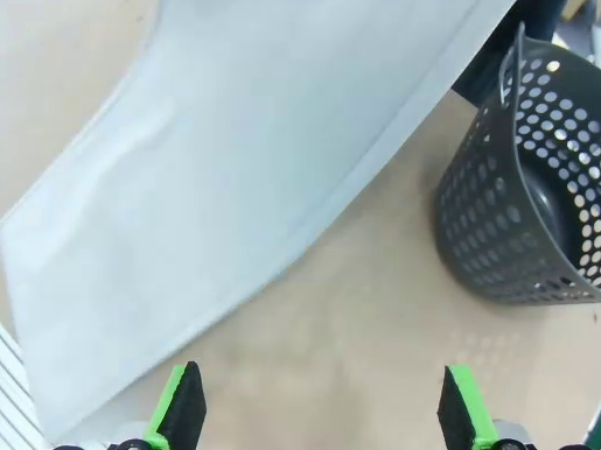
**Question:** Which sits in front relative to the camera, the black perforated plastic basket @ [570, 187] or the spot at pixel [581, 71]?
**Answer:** spot at pixel [581, 71]

